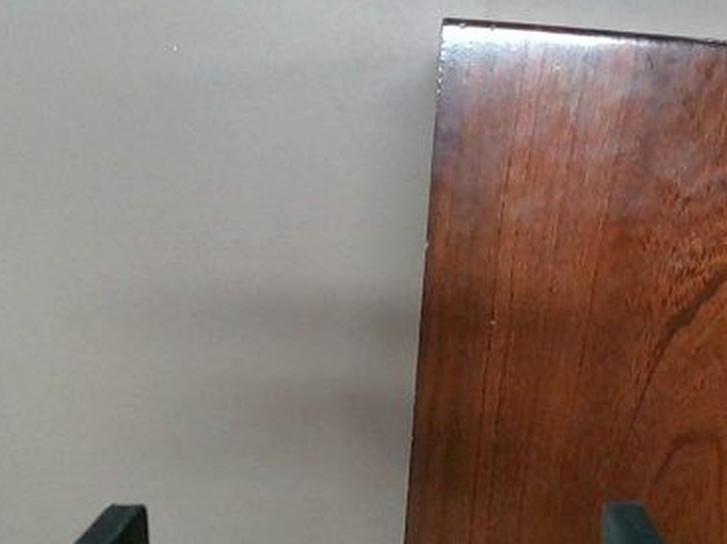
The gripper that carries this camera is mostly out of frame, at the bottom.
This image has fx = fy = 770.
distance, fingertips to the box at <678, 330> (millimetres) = 273
